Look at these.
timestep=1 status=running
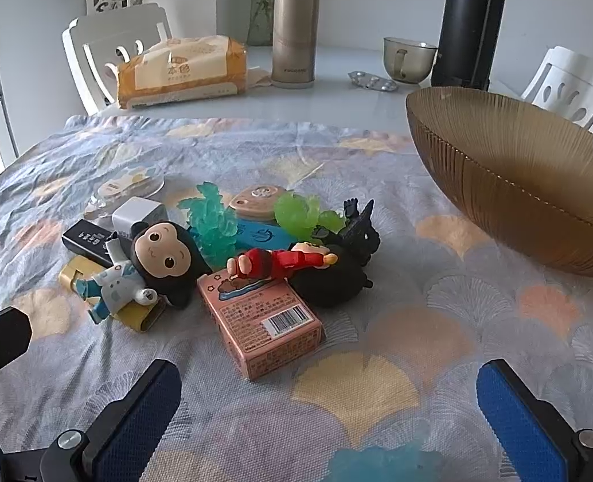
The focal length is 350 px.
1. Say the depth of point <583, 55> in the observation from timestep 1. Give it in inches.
21.2 inches
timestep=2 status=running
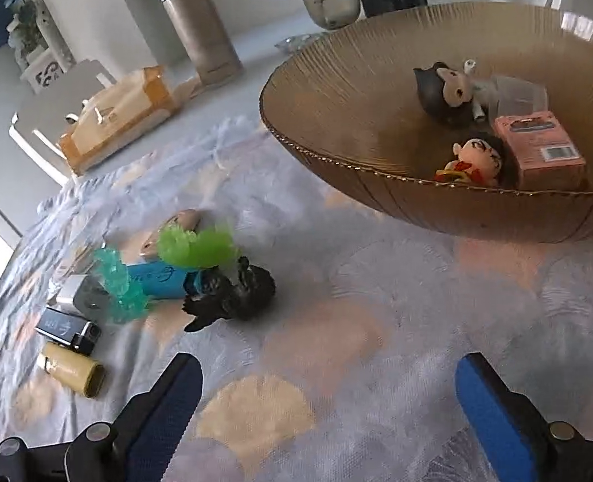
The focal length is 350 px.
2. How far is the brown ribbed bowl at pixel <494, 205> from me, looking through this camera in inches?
3.4 inches
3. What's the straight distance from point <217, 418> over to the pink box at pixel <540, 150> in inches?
8.3 inches
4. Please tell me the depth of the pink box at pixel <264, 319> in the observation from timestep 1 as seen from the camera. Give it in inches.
6.2 inches
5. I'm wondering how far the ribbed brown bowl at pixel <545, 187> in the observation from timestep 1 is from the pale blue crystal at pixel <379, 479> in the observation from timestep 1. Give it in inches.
12.2 inches
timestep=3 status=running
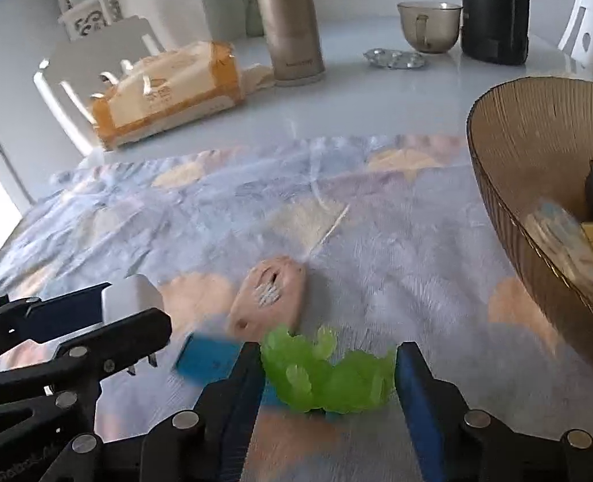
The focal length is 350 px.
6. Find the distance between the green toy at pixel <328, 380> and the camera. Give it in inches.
4.0 inches
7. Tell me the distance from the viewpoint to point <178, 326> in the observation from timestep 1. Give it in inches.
6.9 inches
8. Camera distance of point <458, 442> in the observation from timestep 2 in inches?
4.0 inches
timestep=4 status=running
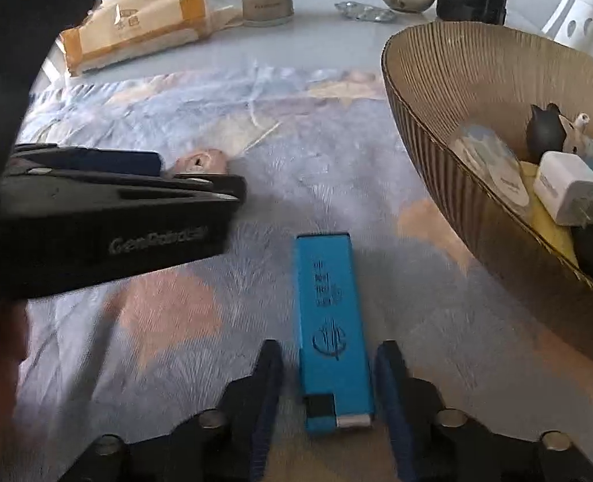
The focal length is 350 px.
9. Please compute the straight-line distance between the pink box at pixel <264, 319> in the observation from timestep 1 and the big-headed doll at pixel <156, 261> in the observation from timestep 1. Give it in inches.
2.5 inches
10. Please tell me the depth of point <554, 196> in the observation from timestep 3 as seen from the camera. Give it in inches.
7.1 inches
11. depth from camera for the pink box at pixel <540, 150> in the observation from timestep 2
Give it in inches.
6.0 inches
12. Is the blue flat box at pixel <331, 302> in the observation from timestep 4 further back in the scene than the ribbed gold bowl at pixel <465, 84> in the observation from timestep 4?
No
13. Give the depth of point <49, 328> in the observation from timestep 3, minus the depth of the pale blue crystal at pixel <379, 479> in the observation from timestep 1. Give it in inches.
0.9 inches
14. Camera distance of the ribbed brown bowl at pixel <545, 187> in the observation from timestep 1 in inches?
11.1 inches
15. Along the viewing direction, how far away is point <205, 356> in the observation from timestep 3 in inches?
6.1 inches
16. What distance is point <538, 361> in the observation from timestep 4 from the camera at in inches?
4.5 inches
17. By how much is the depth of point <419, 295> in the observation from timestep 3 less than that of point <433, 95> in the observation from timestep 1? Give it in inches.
3.9 inches
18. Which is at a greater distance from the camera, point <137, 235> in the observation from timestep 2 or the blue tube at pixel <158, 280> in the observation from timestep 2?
Point <137, 235> in the observation from timestep 2
